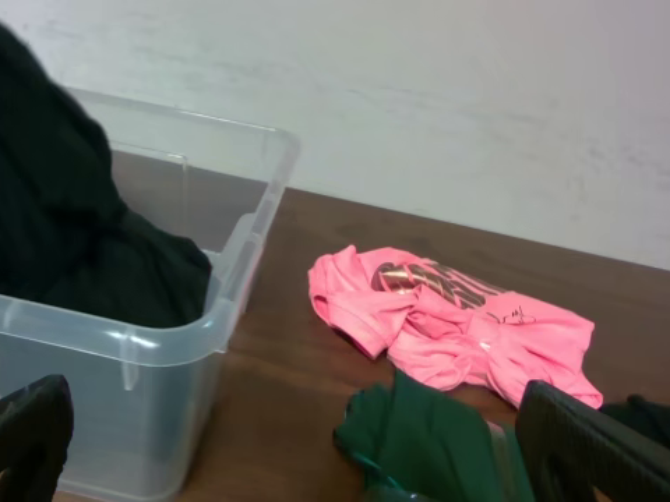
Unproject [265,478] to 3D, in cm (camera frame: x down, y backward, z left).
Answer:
(13.2, -25.9, 4.0)

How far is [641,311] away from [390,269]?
337mm

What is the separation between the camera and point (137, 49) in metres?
0.541

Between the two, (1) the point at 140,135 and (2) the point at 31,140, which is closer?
(2) the point at 31,140

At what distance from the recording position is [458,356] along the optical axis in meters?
0.348

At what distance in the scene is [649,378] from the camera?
42.7cm

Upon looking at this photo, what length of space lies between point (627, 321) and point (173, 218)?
478 millimetres

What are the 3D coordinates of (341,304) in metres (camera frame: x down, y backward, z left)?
(0.042, -0.360, -0.004)

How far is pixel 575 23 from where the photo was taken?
1.703 ft

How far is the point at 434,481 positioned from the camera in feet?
0.759

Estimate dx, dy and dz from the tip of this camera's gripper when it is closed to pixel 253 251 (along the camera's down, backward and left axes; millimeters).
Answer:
(-34, -116, 30)

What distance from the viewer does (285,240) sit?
50.1 cm

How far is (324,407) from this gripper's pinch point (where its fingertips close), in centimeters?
23.1

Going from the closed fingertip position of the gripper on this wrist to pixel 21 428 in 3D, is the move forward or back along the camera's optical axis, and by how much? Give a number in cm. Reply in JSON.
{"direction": "back", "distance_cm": 2.0}

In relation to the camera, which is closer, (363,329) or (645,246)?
(363,329)

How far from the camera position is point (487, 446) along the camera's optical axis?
24.9 centimetres

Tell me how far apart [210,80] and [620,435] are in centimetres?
57.8

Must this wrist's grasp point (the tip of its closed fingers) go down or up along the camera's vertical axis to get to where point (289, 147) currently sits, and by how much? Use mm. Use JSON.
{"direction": "up", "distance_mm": 118}

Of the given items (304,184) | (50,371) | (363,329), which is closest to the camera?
(50,371)

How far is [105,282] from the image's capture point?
0.879ft

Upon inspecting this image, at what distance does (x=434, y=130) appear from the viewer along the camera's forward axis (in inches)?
22.76

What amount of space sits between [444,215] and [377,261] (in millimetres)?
272

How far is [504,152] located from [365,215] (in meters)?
0.190

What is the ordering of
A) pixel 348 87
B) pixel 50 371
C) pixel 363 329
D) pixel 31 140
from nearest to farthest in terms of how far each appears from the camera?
pixel 50 371
pixel 31 140
pixel 363 329
pixel 348 87

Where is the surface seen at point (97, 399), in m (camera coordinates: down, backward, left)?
(0.063, -0.182, 0.101)

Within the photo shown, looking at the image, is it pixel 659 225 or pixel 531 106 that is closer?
pixel 531 106

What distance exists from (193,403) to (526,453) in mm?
146
